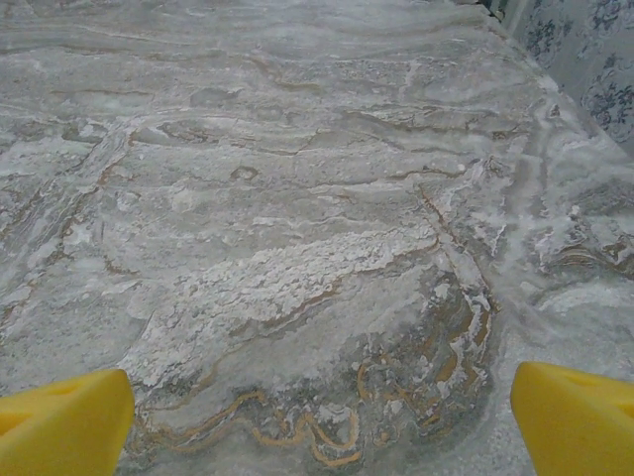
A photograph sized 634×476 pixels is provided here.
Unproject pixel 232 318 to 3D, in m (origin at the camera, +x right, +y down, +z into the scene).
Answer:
(-0.036, 0.034, 0.163)

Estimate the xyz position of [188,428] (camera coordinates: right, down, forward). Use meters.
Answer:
(-0.046, 0.068, 0.137)

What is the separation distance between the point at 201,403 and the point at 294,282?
0.203 feet

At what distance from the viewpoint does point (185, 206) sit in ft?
0.655

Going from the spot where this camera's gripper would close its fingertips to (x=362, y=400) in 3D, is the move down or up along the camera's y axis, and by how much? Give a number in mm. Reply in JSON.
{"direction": "down", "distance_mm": 25}

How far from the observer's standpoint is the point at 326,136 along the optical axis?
0.237 meters

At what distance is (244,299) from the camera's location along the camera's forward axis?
0.169m

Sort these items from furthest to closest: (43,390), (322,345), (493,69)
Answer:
1. (493,69)
2. (322,345)
3. (43,390)

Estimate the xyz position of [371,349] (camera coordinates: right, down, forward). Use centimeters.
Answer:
(2.2, 4.5, 15.7)

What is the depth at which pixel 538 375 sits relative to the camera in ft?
0.276

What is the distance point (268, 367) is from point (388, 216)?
0.316 ft

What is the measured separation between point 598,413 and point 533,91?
0.890 ft

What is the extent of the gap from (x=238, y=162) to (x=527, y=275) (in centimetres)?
16.2

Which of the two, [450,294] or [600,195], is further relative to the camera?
[600,195]

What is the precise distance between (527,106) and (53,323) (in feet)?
0.994

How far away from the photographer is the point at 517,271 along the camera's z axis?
18.3 centimetres

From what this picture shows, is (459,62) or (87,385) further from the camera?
(459,62)

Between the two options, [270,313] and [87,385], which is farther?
[270,313]

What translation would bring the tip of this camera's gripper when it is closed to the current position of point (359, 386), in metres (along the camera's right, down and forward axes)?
(0.015, 0.021, 0.055)

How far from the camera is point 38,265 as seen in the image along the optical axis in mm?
176

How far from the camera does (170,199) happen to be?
7.96 inches

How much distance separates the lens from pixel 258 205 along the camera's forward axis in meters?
0.202

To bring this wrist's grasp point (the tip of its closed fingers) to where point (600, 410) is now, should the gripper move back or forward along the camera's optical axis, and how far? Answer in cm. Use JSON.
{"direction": "back", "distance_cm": 2.6}

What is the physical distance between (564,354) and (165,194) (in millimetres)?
201

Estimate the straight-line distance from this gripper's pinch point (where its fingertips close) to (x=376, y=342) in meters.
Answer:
0.070

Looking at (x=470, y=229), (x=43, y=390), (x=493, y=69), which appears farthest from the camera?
(x=493, y=69)

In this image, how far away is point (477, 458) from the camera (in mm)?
135
